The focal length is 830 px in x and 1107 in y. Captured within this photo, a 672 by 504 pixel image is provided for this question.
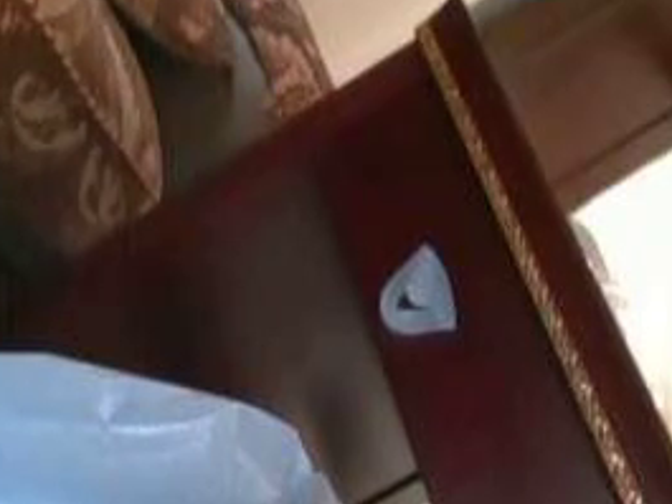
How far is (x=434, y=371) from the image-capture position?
2.175 ft

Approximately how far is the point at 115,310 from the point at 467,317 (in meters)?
0.309

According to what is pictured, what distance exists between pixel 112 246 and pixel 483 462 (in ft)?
1.165

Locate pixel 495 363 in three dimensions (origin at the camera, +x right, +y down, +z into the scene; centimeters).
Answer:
(12.1, 6.5, 65.3)

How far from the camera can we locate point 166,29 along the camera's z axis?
1.273 metres

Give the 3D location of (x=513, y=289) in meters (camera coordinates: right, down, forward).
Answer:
(0.136, 0.022, 0.666)

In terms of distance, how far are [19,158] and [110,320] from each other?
35.6 cm

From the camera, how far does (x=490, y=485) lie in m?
0.627

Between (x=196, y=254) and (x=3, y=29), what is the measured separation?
1.117 feet

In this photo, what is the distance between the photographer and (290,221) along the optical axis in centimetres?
73.4

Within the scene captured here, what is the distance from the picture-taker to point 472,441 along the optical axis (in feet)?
2.099

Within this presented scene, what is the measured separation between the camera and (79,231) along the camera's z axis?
115.8 cm

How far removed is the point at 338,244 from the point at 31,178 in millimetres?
508

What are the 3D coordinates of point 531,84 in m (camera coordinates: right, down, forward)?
(0.645, -0.423, 2.874)

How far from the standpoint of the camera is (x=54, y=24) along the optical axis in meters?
0.944

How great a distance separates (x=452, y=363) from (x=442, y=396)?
0.070 ft

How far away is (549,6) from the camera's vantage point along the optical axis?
2673mm

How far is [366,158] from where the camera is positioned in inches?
28.85
